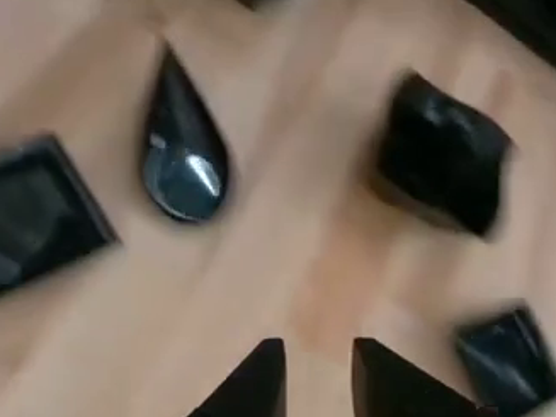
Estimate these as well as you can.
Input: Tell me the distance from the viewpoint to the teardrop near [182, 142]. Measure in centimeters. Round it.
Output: 27 cm
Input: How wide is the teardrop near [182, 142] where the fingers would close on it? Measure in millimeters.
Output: 35 mm
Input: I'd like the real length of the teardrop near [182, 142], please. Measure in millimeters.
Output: 78 mm
